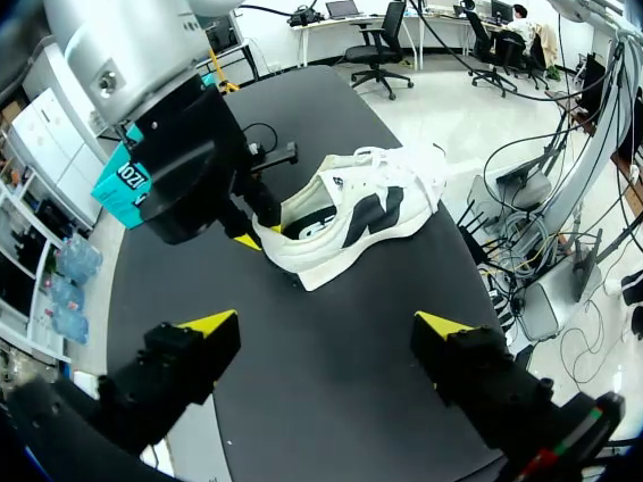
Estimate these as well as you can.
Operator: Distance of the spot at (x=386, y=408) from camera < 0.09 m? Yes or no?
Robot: No
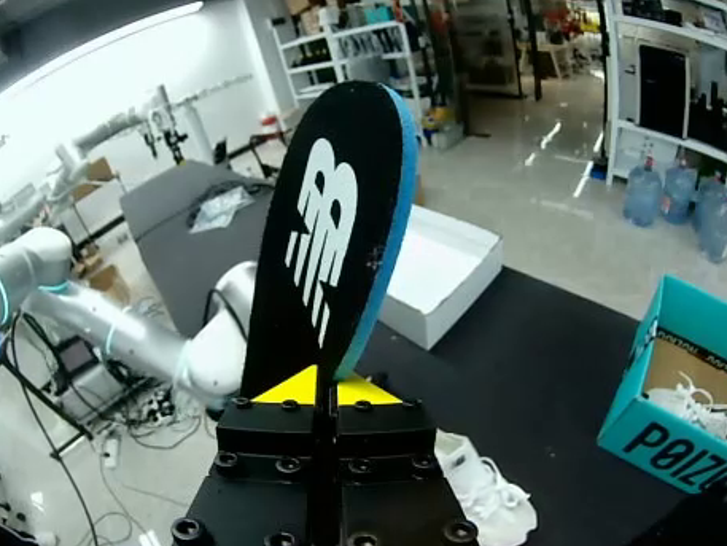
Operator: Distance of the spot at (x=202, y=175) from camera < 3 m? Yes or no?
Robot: Yes
